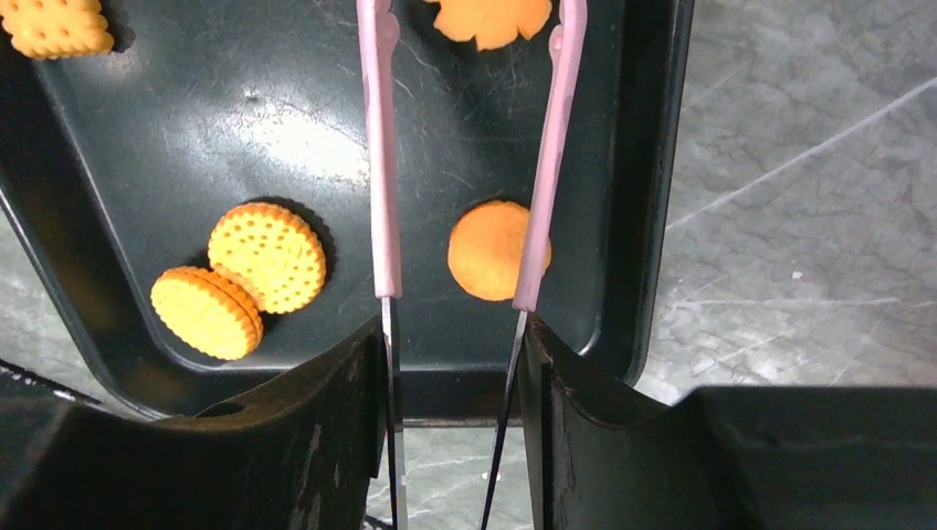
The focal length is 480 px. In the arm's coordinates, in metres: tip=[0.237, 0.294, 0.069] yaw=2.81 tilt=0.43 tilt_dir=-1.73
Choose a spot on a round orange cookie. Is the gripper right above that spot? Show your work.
Round orange cookie: at (486, 240)
Where the gripper would land: (473, 256)
Error right in the picture ≈ 0.006 m
Error up in the picture ≈ 0.007 m
Picture right, in the arm's axes = (cos(yaw), sin(yaw)) = (cos(2.81), sin(2.81)) = (-0.946, 0.326)
Picture up, in the arm's axes = (-sin(yaw), cos(yaw)) = (-0.326, -0.946)
Move = error right · picture right + error up · picture up = 0.006 · (-0.946, 0.326) + 0.007 · (-0.326, -0.946) = (-0.008, -0.005) m
Target = tip + move = (0.237, 0.294) + (-0.008, -0.005) = (0.229, 0.289) m
Length of the move = √((-0.008)² + (-0.005)²) = 0.009 m
Lined up (within 0.02 m)? 0.009 < 0.02, so yes
